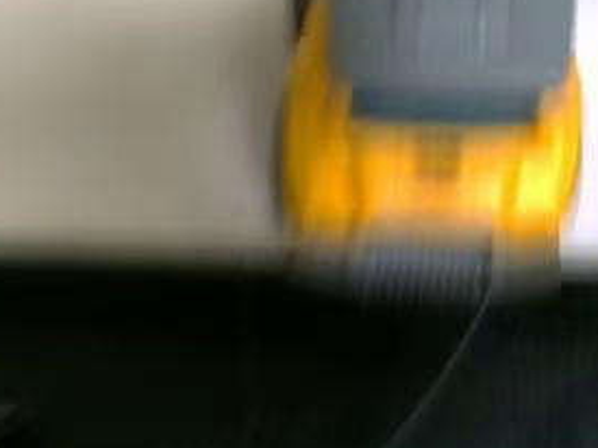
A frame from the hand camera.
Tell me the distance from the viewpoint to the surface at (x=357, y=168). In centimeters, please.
About 12.8 centimeters from the camera.
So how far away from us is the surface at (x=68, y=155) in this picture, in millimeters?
The camera is 180 millimeters from the surface at (x=68, y=155).
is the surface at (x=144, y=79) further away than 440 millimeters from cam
No.
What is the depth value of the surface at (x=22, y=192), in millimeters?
Approximately 179 millimeters.
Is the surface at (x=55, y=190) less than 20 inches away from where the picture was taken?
Yes.
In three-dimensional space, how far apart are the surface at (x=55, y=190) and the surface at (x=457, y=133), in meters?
They're about 0.104 meters apart.
